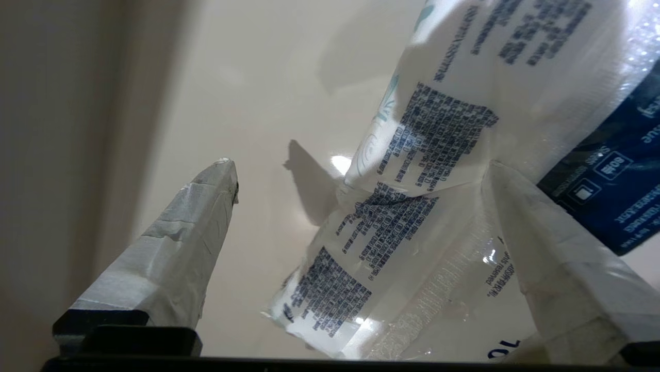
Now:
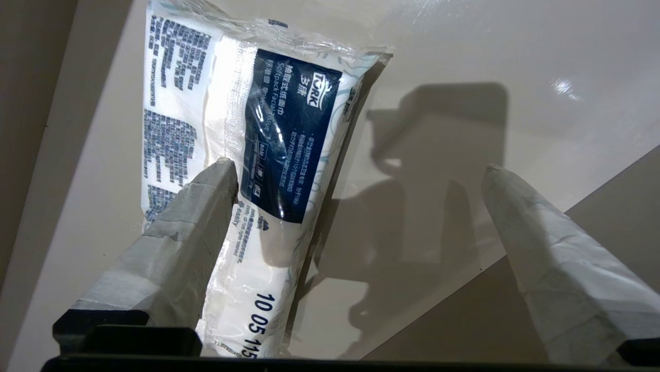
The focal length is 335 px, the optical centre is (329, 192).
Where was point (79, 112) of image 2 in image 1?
[140, 101]
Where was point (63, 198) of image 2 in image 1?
[132, 195]
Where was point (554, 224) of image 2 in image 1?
moved
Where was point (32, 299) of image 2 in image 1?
hidden
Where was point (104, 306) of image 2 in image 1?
on the gripper
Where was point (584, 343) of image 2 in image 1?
on the gripper
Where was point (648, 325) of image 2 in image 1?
on the gripper
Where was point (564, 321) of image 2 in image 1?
on the gripper
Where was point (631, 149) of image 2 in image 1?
out of view
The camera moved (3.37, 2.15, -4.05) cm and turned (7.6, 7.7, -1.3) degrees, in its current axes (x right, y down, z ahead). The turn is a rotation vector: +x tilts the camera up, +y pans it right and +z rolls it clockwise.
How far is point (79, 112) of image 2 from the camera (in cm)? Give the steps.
In image 1: (140, 101)
Lens distortion: small
With the camera's turn undone = (140, 101) rotated by (-7.6, -7.7, 1.3) degrees = (84, 136)
Shift in y = 136 - 112 = 24 px
Pixels from centre = 136 - 192 = -56 px
Depth = (focal length * move down - pixels from centre * move ahead) / shift = (335 * 2.15 - (-56) * (-4.05)) / 24 = (720.25 - 226.8) / 24 = 493.45 / 24 = 20.6 cm
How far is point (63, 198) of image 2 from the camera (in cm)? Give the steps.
In image 1: (132, 195)
Lens distortion: small
With the camera's turn undone = (132, 195) rotated by (-7.6, -7.7, 1.3) degrees = (63, 237)
Shift in y = 237 - 198 = 39 px
Pixels from centre = 237 - 192 = 45 px
Depth = (focal length * move down - pixels from centre * move ahead) / shift = (335 * 2.15 - 45 * (-4.05)) / 39 = (720.25 - (-182.25)) / 39 = 902.5 / 39 = 23.1 cm
